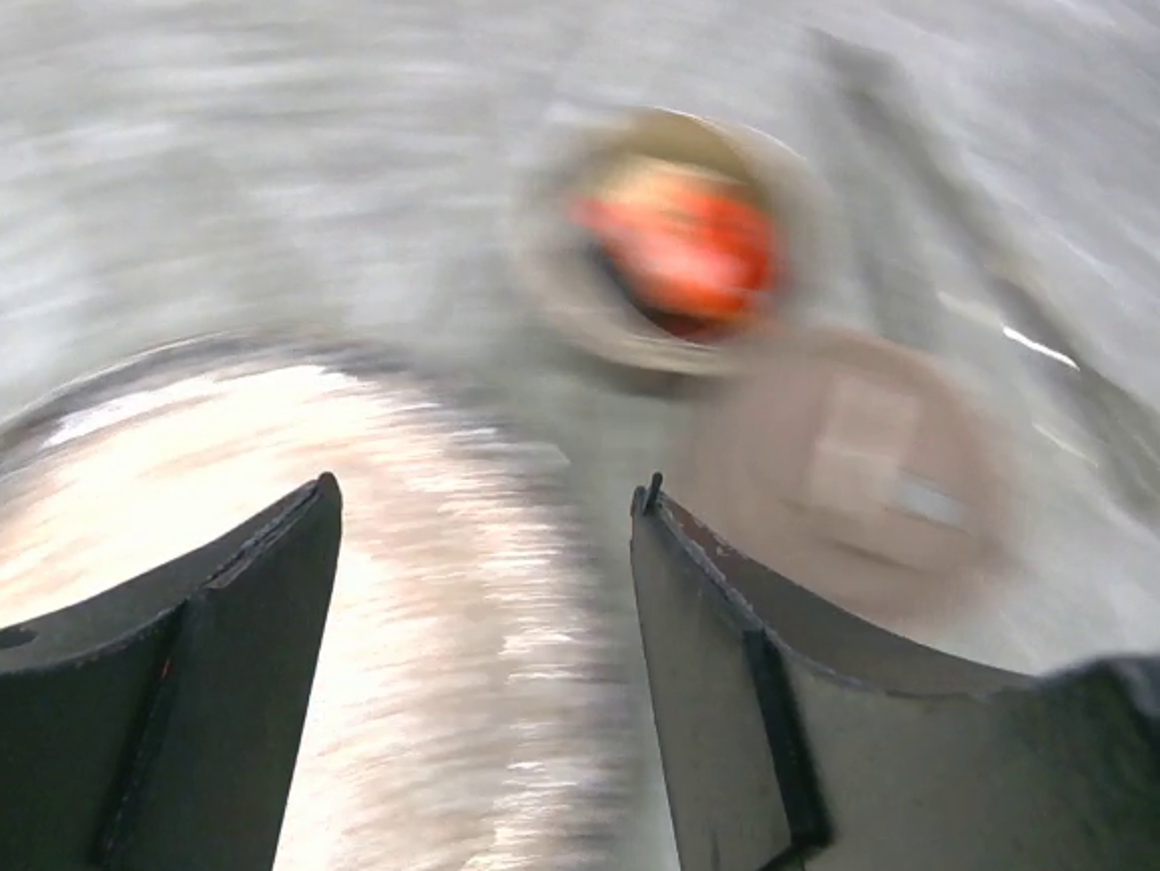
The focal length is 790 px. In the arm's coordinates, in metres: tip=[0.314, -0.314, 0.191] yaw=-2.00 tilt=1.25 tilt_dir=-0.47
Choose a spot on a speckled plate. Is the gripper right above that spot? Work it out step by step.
Speckled plate: at (470, 745)
Where the gripper would land: (444, 605)
Offset right in the image ≈ 0.012 m
Offset up in the image ≈ -0.051 m
Image right, in the arm's axes = (cos(yaw), sin(yaw)) = (cos(-2.00), sin(-2.00)) = (-0.416, -0.909)
Image up, in the arm's axes = (-sin(yaw), cos(yaw)) = (0.909, -0.416)
Move = offset right × image right + offset up × image up = 0.012 × (-0.416, -0.909) + (-0.051) × (0.909, -0.416) = (-0.051, 0.010) m
Target = tip + move = (0.314, -0.314) + (-0.051, 0.010) = (0.263, -0.304) m
Distance to move = √((-0.051)² + 0.010²) = 0.052 m
Lined up (within 0.02 m)? 0.052 ≥ 0.02, so no
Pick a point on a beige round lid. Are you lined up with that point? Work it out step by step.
Beige round lid: at (841, 464)
Where the gripper would land: (444, 605)
Offset right in the image ≈ 0.139 m
Offset up in the image ≈ 0.048 m
Image right, in the arm's axes = (cos(yaw), sin(yaw)) = (cos(-2.00), sin(-2.00)) = (-0.416, -0.909)
Image up, in the arm's axes = (-sin(yaw), cos(yaw)) = (0.909, -0.416)
Move = offset right × image right + offset up × image up = 0.139 × (-0.416, -0.909) + 0.048 × (0.909, -0.416) = (-0.014, -0.146) m
Target = tip + move = (0.314, -0.314) + (-0.014, -0.146) = (0.300, -0.460) m
Distance to move = √((-0.014)² + (-0.146)²) = 0.147 m
Lined up (within 0.02 m)? 0.147 ≥ 0.02, so no
